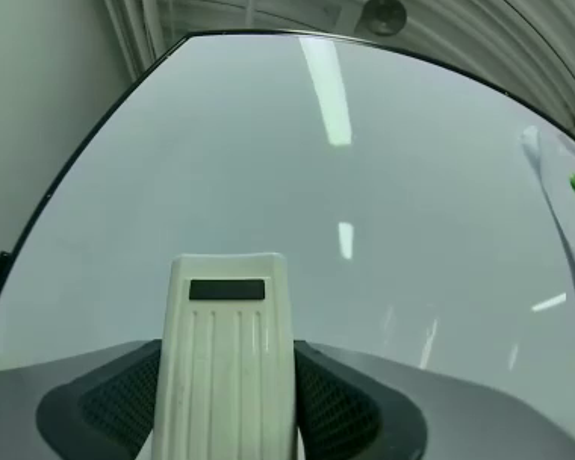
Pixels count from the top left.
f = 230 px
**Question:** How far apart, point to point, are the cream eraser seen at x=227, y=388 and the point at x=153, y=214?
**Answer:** 19.8 cm

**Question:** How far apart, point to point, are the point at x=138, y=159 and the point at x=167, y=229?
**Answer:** 12.0 cm

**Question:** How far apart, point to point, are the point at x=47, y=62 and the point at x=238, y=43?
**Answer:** 161.7 cm

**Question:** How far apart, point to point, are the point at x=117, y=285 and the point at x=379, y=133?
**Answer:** 32.4 cm

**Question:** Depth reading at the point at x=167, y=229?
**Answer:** 20.5 cm

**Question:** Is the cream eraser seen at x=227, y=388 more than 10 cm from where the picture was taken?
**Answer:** nope

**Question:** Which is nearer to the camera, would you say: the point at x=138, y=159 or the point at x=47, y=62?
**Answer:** the point at x=138, y=159

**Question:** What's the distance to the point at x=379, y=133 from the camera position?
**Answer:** 25.3 cm

